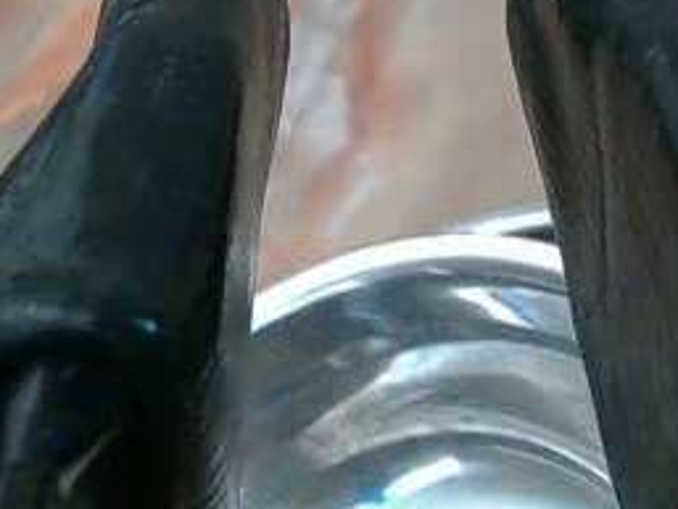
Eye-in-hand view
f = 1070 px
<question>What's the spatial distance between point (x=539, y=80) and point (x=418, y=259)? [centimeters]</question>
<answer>10.1 centimeters.</answer>
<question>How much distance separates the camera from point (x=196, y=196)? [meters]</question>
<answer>0.062 meters.</answer>
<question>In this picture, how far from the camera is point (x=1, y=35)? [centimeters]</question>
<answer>49.8 centimeters.</answer>
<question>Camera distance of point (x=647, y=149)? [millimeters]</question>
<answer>66 millimeters.</answer>
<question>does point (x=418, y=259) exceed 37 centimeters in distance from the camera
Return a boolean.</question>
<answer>False</answer>
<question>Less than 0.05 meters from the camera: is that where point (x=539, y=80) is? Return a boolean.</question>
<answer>False</answer>
